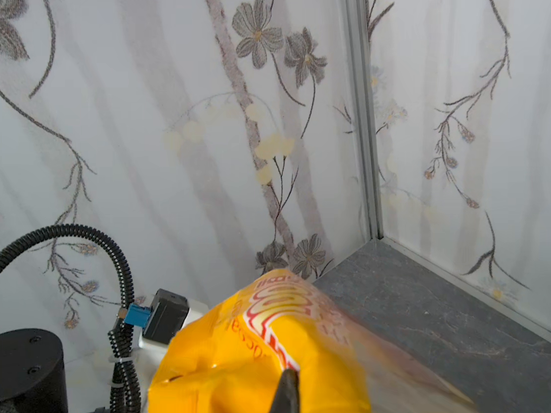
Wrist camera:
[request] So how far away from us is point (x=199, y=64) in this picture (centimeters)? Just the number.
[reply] 54.7
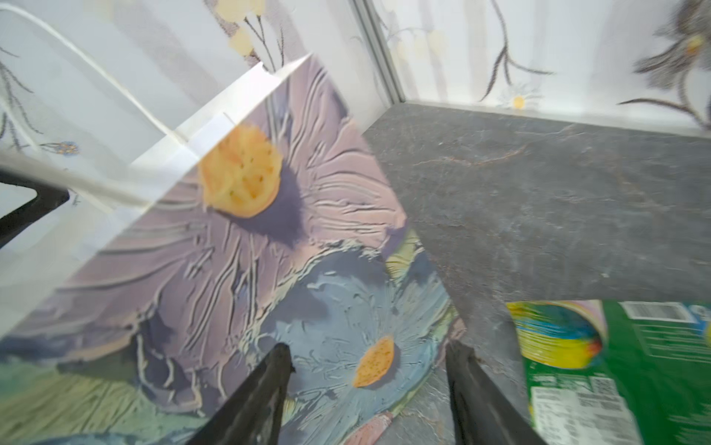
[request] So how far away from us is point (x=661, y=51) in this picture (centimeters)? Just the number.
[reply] 26.6
